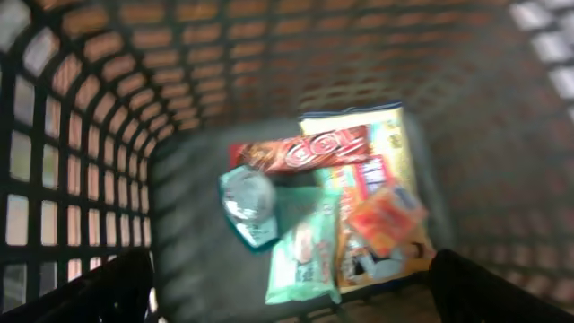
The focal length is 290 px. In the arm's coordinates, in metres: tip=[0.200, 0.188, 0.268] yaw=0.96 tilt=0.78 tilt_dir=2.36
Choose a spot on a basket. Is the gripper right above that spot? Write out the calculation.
Basket: pixel (82, 180)
Going straight down, the gripper lands at: (251, 257)
Gap right in the image ≈ -0.133 m
Gap up in the image ≈ 0.054 m
Image right, in the arm's axes = (cos(yaw), sin(yaw)) = (cos(0.96), sin(0.96)) = (0.574, 0.819)
Image up, in the arm's axes = (-sin(yaw), cos(yaw)) = (-0.819, 0.574)
Move = gap right × image right + gap up × image up = -0.133 × (0.574, 0.819) + 0.054 × (-0.819, 0.574) = (-0.121, -0.078) m
New position = tip + move = (0.200, 0.188) + (-0.121, -0.078) = (0.079, 0.110) m
Distance to move = √((-0.121)² + (-0.078)²) = 0.144 m
Lined up (within 0.02 m)? 0.144 ≥ 0.02, so no
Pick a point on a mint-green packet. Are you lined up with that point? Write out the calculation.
Mint-green packet: pixel (305, 256)
Going straight down, the gripper lands at: (251, 257)
Gap right in the image ≈ 0.056 m
Gap up in the image ≈ 0.002 m
Image right, in the arm's axes = (cos(yaw), sin(yaw)) = (cos(0.96), sin(0.96)) = (0.574, 0.819)
Image up, in the arm's axes = (-sin(yaw), cos(yaw)) = (-0.819, 0.574)
Move = gap right × image right + gap up × image up = 0.056 × (0.574, 0.819) + 0.002 × (-0.819, 0.574) = (0.031, 0.047) m
New position = tip + move = (0.200, 0.188) + (0.031, 0.047) = (0.231, 0.235) m
Distance to move = √(0.031² + 0.047²) = 0.056 m
Lined up (within 0.02 m)? 0.056 ≥ 0.02, so no
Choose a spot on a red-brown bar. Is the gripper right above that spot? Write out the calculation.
Red-brown bar: pixel (300, 152)
Going straight down, the gripper lands at: (251, 257)
Gap right in the image ≈ 0.053 m
Gap up in the image ≈ 0.121 m
Image right, in the arm's axes = (cos(yaw), sin(yaw)) = (cos(0.96), sin(0.96)) = (0.574, 0.819)
Image up, in the arm's axes = (-sin(yaw), cos(yaw)) = (-0.819, 0.574)
Move = gap right × image right + gap up × image up = 0.053 × (0.574, 0.819) + 0.121 × (-0.819, 0.574) = (-0.069, 0.113) m
New position = tip + move = (0.200, 0.188) + (-0.069, 0.113) = (0.131, 0.301) m
Distance to move = √((-0.069)² + 0.113²) = 0.132 m
Lined up (within 0.02 m)? 0.132 ≥ 0.02, so no
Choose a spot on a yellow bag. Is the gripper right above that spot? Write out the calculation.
Yellow bag: pixel (395, 138)
Going straight down, the gripper lands at: (251, 257)
Gap right in the image ≈ 0.169 m
Gap up in the image ≈ 0.142 m
Image right, in the arm's axes = (cos(yaw), sin(yaw)) = (cos(0.96), sin(0.96)) = (0.574, 0.819)
Image up, in the arm's axes = (-sin(yaw), cos(yaw)) = (-0.819, 0.574)
Move = gap right × image right + gap up × image up = 0.169 × (0.574, 0.819) + 0.142 × (-0.819, 0.574) = (-0.019, 0.220) m
New position = tip + move = (0.200, 0.188) + (-0.019, 0.220) = (0.181, 0.408) m
Distance to move = √((-0.019)² + 0.220²) = 0.221 m
Lined up (within 0.02 m)? 0.221 ≥ 0.02, so no
